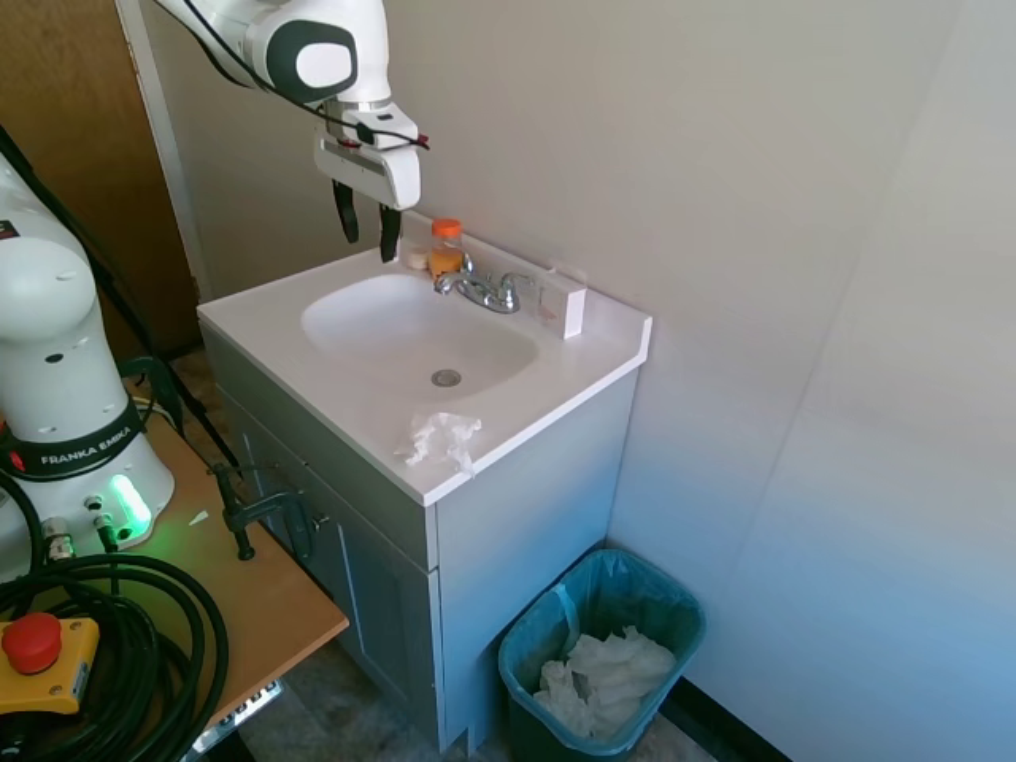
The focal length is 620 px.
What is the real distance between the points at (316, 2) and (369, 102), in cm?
11.9
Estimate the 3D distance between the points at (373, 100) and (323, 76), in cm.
8.8
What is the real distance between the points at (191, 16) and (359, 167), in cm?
24.2
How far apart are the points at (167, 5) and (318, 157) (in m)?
0.259
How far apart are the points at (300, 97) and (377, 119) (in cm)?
10.0
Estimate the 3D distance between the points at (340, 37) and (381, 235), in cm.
25.7
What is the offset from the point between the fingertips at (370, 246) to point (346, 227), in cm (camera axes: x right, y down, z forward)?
-3.6, -2.9, 0.2
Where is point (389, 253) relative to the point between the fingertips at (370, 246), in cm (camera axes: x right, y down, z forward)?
3.5, 1.6, -3.2
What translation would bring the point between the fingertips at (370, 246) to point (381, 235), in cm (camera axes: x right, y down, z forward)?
2.8, -0.4, -5.4
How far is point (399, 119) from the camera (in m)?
0.791
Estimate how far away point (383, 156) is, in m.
0.781
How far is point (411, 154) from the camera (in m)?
0.799
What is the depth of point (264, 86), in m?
0.716
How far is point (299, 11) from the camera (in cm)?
67.7
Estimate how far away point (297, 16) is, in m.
0.671
